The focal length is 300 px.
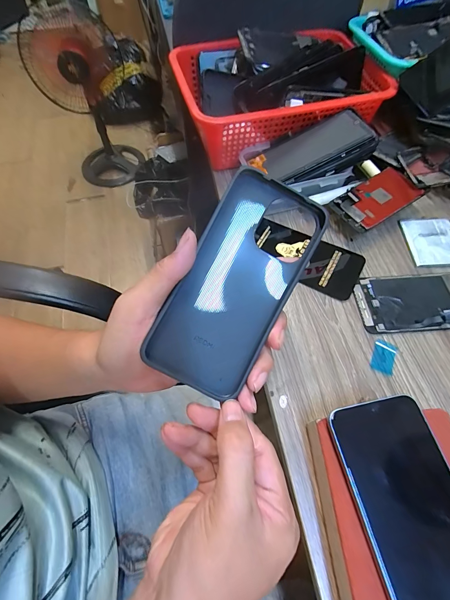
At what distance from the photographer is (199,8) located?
0.47 meters

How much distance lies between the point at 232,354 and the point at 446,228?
1.207 feet

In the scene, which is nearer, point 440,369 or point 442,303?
point 440,369

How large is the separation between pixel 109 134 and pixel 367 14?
62.81 inches

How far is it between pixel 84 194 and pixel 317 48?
4.548 ft

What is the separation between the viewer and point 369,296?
365 mm

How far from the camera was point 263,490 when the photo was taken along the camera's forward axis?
0.21m

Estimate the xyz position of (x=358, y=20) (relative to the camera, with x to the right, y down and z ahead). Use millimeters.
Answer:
(214, -446, 486)

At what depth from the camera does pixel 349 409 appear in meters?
0.26

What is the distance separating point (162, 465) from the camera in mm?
399

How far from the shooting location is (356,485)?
0.23 meters

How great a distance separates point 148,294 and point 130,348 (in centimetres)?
4.1

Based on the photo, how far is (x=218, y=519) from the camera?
17.4 centimetres

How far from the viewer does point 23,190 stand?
4.935 ft

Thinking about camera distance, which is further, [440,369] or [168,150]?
[168,150]

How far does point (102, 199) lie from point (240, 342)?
152.7 cm

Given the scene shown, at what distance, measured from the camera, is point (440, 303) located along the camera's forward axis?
0.36m

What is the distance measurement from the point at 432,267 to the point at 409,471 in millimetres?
262

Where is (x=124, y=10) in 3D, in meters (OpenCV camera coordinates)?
(-0.668, -1.915, 2.016)

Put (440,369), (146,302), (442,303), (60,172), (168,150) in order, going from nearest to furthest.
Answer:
(146,302), (440,369), (442,303), (168,150), (60,172)

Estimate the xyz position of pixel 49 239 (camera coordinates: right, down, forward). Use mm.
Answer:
(-858, -297, 1492)

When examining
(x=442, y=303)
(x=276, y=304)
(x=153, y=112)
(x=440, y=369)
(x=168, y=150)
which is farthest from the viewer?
(x=153, y=112)

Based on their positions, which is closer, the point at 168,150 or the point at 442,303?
the point at 442,303
